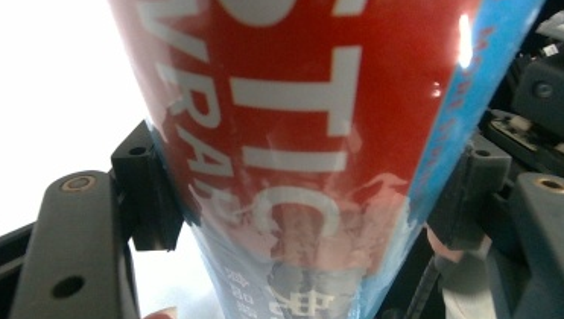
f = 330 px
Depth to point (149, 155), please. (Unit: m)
0.080 m
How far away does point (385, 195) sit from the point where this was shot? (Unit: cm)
6.6 cm
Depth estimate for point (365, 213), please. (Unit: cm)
6.8 cm
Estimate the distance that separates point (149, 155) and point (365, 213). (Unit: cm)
5.2 cm
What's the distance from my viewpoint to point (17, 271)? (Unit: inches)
2.7 in
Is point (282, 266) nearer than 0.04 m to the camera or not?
no
